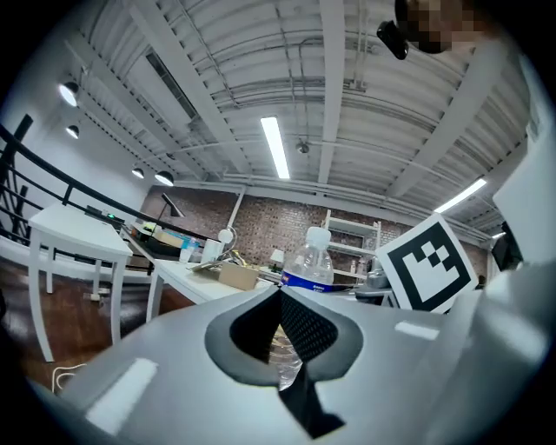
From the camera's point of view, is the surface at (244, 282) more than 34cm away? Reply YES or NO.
YES

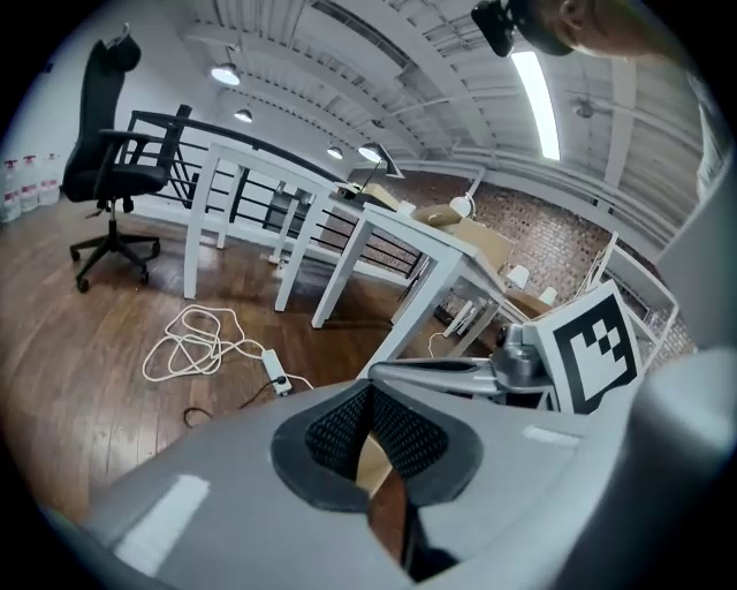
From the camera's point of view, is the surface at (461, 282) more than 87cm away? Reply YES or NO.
NO

